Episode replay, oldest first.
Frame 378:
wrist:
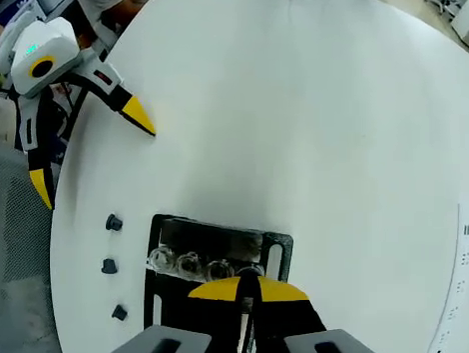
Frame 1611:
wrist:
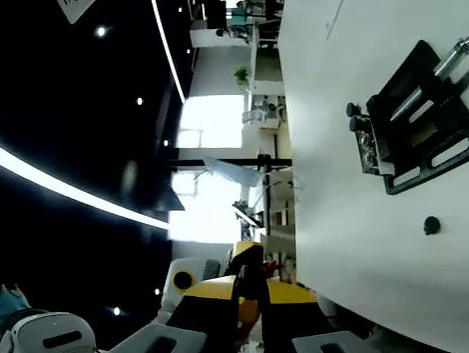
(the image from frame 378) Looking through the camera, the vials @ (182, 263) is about 145 millimeters away.
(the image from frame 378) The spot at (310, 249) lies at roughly 186 millimeters from the camera.
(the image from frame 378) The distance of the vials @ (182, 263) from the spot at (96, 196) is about 159 millimeters.
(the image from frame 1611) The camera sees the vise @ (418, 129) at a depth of 147 millimeters.
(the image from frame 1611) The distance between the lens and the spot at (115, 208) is 2069 millimeters.
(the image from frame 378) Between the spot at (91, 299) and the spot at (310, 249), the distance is 274 millimeters.
